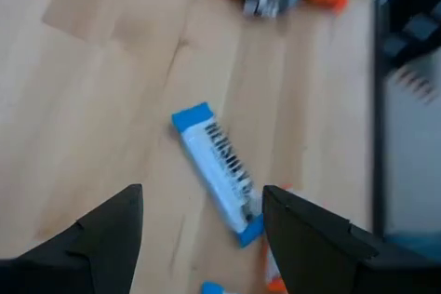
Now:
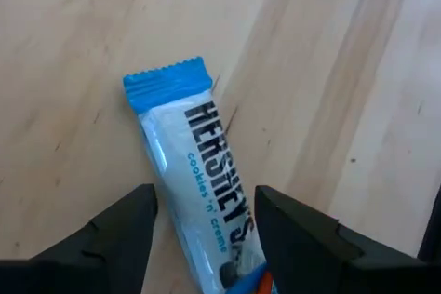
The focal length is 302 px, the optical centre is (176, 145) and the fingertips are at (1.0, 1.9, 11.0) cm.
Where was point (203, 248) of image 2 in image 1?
[225, 195]
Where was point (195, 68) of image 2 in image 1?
[204, 106]
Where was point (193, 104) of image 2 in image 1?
[208, 124]
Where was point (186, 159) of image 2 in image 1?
[208, 150]
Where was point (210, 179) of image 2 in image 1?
[225, 159]
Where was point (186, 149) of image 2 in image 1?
[208, 145]
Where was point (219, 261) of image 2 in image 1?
[237, 204]
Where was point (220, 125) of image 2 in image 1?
[223, 132]
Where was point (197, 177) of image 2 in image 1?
[216, 158]
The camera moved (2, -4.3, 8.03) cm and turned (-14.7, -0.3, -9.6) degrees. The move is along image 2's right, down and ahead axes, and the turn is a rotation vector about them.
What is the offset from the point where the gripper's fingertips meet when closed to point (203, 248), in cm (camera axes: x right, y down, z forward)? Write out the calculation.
Same point in image 1: (225, 195)
Lens distortion: small
Without the rotation = (225, 195) rotated by (14.7, 0.3, 9.6) degrees = (224, 125)
Disparity in y = 125 − 248 = -123 px
Pixels from centre = 125 − 145 = -20 px
Depth = (focal length × move down − pixels from centre × move ahead) / disparity = (302 × (-4.3) − (-20) × 8.03) / (-123) = (-1298.6 − (-160.6)) / (-123) = -1138 / (-123) = 9.3 cm
Right of the camera = (x − centre x) × depth / focal length = (203 − 176) × 9.3 / 302 = 0.8 cm
Down from the camera = (y − centre y) × depth / focal length = (248 − 145) × 9.3 / 302 = 3.2 cm
From the fingertips = (right, down, depth) − fingertips = (0.8, 3.2, 9.3) − (1.0, 1.9, 11.0) = (-0.2, 1.3, -1.7) cm
Between the fingers? yes
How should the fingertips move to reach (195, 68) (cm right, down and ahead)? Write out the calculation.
Same point in image 1: (204, 106)
Lens distortion: small
Without the rotation = (204, 106) rotated by (14.7, 0.3, 9.6) degrees = (221, 29)
Disparity in y = 29 − 68 = -39 px
Pixels from centre = 29 − 145 = -116 px
Depth = (focal length × move down − pixels from centre × move ahead) / disparity = (302 × (-4.3) − (-116) × 8.03) / (-39) = (-1298.6 − (-931.48)) / (-39) = -367.12 / (-39) = 9.4 cm
Right of the camera = (x − centre x) × depth / focal length = (195 − 176) × 9.4 / 302 = 0.6 cm
Down from the camera = (y − centre y) × depth / focal length = (68 − 145) × 9.4 / 302 = -2.4 cm
From the fingertips = (right, down, depth) − fingertips = (0.6, -2.4, 9.4) − (1.0, 1.9, 11.0) = (-0.4, -4.3, -1.6) cm
Between the fingers? no
